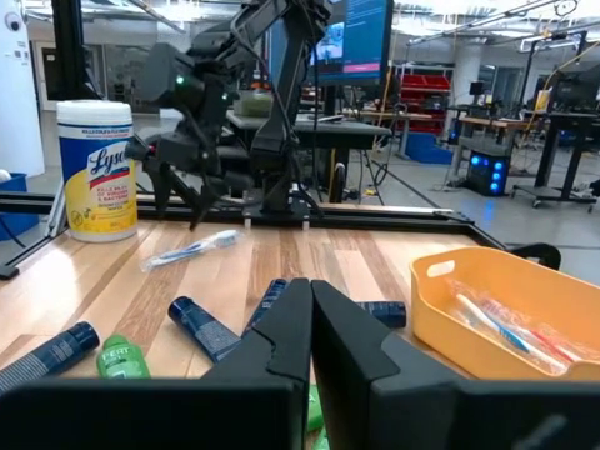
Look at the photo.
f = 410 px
Which side should I shove the dark navy tube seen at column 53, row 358 from, right or left, so it slides out of the frame across the more distant side edge? Format: JSON
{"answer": "left"}
Could the gripper sweep through the whole right half of the photo and hit the dark navy tube? Format: JSON
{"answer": "no"}
